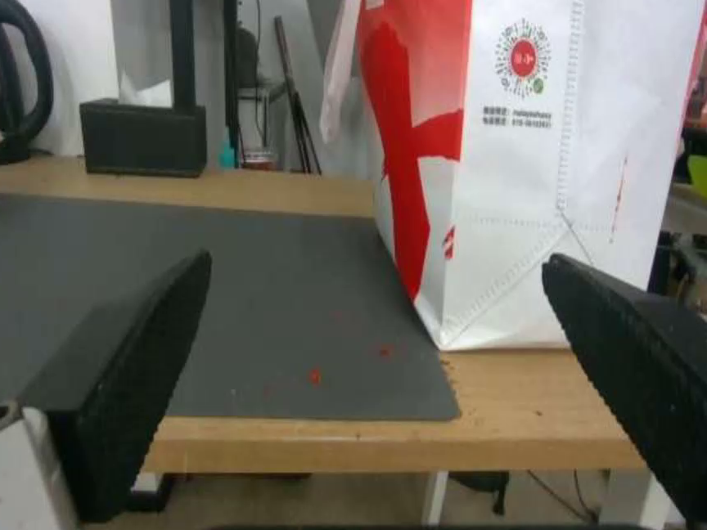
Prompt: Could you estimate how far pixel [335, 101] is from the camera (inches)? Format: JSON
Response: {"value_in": 15.2}

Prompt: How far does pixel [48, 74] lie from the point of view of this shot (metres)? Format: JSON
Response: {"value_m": 0.735}

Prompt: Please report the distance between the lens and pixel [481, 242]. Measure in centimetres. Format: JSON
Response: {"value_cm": 33.7}

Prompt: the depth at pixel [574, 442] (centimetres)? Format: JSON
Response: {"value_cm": 28.2}

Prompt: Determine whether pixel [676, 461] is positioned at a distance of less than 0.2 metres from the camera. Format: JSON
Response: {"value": true}

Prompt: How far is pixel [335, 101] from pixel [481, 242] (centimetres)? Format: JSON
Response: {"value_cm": 16.9}

